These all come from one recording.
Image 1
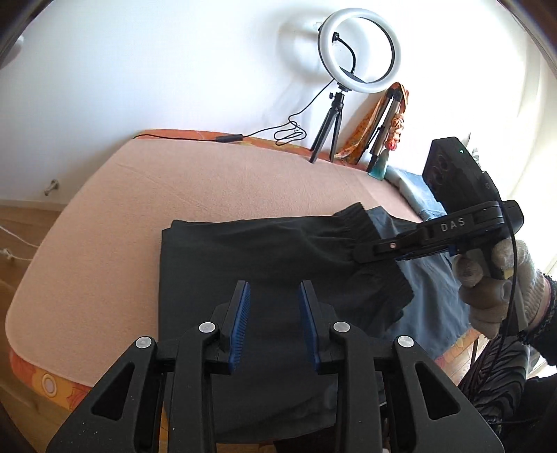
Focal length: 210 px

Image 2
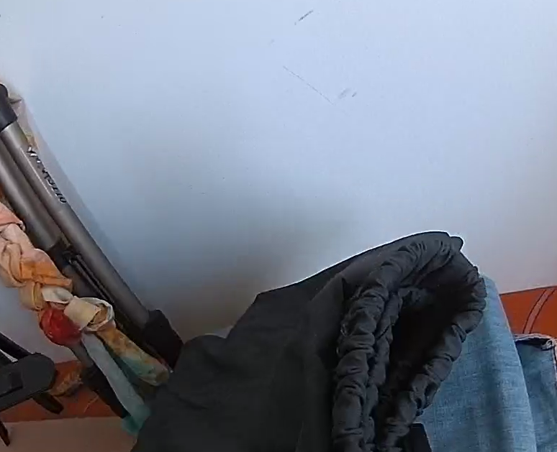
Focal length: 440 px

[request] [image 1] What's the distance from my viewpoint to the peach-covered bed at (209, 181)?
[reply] The peach-covered bed at (209, 181) has a depth from the camera of 14 inches.
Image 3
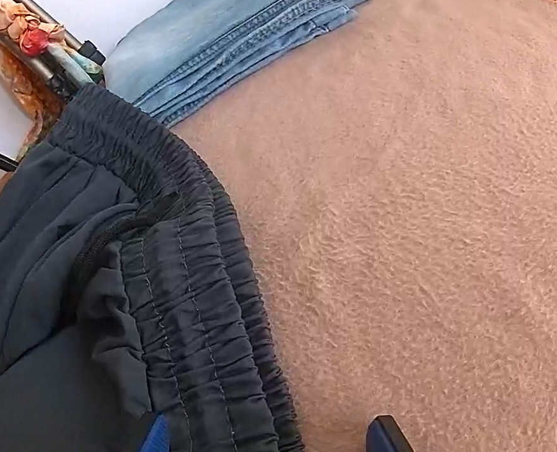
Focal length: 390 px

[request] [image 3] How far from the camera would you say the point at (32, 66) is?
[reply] From where the picture was taken, the point at (32, 66) is about 16 inches away.
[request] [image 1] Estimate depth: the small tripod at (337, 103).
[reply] From the lens, the small tripod at (337, 103) is about 19 inches away.
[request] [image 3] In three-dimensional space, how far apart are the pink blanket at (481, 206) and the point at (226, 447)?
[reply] The 3D distance between the pink blanket at (481, 206) and the point at (226, 447) comes to 5 inches.
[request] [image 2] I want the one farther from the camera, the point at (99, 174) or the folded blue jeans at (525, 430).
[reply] Comparing how far the point at (99, 174) and the folded blue jeans at (525, 430) are from the camera, the farther is the point at (99, 174).
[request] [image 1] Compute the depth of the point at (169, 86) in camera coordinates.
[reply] The point at (169, 86) is at a depth of 17 inches.
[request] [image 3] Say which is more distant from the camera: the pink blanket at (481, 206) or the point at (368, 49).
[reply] Between the pink blanket at (481, 206) and the point at (368, 49), the one lying at greater depth is the point at (368, 49).
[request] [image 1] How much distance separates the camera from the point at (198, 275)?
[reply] The point at (198, 275) sits 8 inches from the camera.
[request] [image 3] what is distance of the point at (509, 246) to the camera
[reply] The z-distance from the camera to the point at (509, 246) is 5 inches.
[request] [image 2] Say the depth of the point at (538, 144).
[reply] The distance between the lens and the point at (538, 144) is 10 inches.
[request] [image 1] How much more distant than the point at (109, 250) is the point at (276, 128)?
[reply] From the viewpoint, the point at (276, 128) is farther than the point at (109, 250) by approximately 15 inches.
